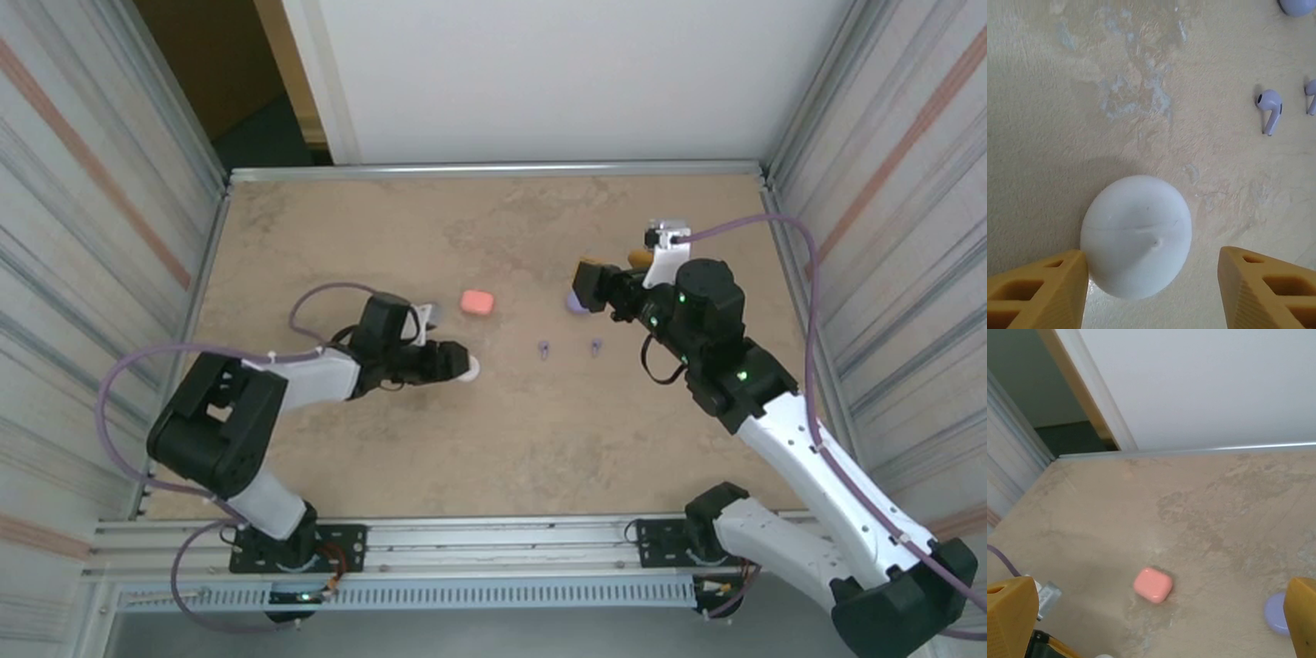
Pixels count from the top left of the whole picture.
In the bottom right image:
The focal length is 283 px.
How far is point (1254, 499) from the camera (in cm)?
49.7
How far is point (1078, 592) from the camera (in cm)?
49.0
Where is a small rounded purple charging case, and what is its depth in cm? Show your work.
Pixel: (1277, 614)
Endpoints: (1273, 594), (1277, 631)
Span in pixels = sqrt((1277 - 1273)^2 + (631 - 594)^2) = 37 px
Real span ≈ 4.3 cm
Depth = focal length * real span / span in pixels = 283 * 4.3 / 37 = 32.9 cm
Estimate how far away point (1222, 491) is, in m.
0.536
